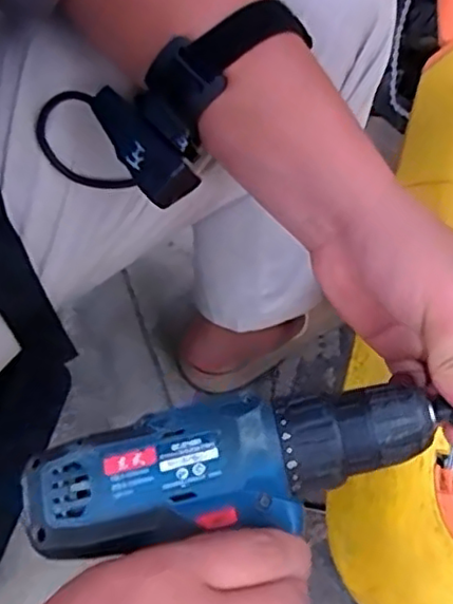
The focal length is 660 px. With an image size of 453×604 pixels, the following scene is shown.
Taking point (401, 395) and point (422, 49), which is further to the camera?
point (422, 49)

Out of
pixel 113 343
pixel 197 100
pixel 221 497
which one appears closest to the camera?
pixel 221 497

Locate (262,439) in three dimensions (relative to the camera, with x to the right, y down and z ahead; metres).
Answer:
(0.016, 0.059, 0.284)

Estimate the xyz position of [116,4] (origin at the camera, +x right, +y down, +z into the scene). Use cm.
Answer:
(-5.6, -15.6, 35.4)

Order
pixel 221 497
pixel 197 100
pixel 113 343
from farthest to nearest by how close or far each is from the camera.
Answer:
pixel 113 343 → pixel 197 100 → pixel 221 497

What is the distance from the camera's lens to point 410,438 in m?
0.287

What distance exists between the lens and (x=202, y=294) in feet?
2.114

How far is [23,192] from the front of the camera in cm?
44.4

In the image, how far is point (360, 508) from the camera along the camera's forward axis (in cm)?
46.7

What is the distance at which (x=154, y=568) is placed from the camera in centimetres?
25.1

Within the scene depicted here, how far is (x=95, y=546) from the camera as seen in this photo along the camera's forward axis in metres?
0.288

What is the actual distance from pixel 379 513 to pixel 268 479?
205 millimetres

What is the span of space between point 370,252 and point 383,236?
0.034 ft

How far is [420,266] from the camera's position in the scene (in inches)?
11.39

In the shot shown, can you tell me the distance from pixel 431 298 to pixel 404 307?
0.046ft

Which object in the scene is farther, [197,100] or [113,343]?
[113,343]

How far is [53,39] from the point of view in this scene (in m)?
0.418

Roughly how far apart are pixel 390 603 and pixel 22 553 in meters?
0.463

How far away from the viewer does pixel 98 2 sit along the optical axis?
36.0 centimetres

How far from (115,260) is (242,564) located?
0.284 meters

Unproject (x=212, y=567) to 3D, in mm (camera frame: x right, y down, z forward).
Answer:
(-4, 100, 254)

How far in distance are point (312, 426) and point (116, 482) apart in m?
0.085

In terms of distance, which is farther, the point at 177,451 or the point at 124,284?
the point at 124,284
